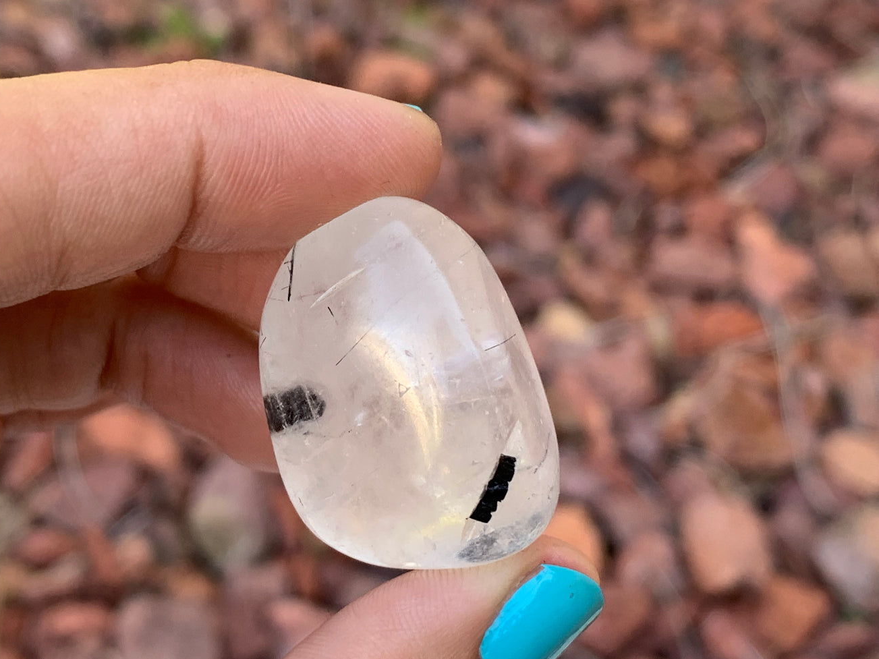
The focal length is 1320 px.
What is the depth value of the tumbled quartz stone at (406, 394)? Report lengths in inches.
4.3
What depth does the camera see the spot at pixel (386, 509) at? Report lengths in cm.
11.0
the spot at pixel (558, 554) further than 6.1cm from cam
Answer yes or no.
yes
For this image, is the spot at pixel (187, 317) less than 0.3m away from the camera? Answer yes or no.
yes
